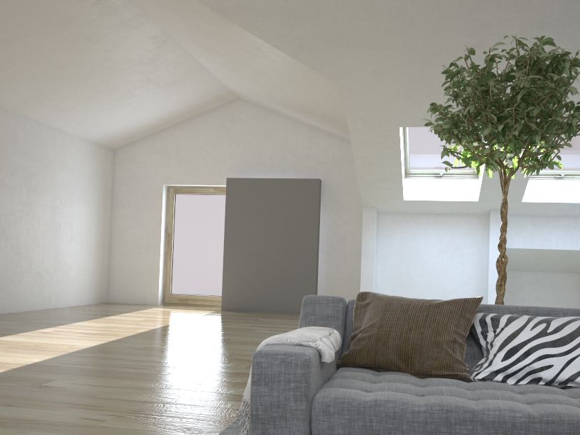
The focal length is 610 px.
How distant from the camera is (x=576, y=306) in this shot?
938cm

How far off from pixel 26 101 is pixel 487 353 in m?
7.75

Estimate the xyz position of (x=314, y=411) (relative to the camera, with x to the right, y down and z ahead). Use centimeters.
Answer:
(8, 64, 198)

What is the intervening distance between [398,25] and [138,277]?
7052 millimetres

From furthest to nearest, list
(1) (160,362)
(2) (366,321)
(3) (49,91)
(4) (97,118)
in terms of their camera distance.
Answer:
(4) (97,118) > (3) (49,91) > (1) (160,362) > (2) (366,321)

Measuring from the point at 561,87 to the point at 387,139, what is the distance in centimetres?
471

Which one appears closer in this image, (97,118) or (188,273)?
(97,118)

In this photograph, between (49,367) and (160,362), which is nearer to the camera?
(49,367)

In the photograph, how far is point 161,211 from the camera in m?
11.1

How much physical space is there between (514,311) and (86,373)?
10.00ft

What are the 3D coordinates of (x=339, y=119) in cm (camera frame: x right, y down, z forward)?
(71, -138, 876)

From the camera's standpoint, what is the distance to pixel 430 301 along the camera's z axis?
2576 millimetres

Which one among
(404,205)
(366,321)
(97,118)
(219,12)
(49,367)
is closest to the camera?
(366,321)

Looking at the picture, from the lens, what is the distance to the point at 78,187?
33.6 feet

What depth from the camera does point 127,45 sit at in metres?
7.93

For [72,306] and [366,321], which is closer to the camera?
[366,321]

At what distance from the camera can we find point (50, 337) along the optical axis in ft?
20.3

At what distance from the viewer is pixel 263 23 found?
6003mm

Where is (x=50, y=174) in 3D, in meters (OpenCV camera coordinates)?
(-3.63, -0.64, 9.50)

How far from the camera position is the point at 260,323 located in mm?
8327

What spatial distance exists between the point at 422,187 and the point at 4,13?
5.62 meters

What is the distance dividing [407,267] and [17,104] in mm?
5934

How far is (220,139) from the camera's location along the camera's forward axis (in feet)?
35.8
